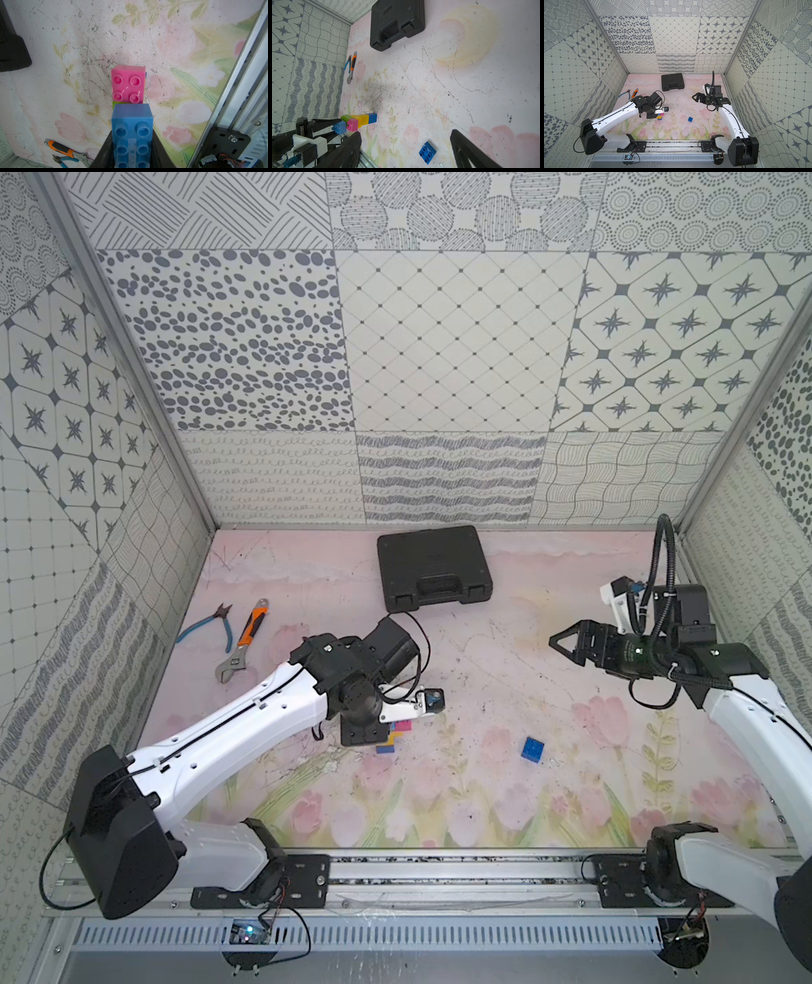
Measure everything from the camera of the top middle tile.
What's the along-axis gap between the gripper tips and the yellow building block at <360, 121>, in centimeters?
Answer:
approx. 17.8 centimeters
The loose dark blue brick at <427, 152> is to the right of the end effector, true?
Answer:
yes
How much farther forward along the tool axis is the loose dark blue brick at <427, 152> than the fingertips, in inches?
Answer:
approx. 3.1 inches
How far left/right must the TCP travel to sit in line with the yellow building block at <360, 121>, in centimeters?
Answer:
16.1 centimeters to the left
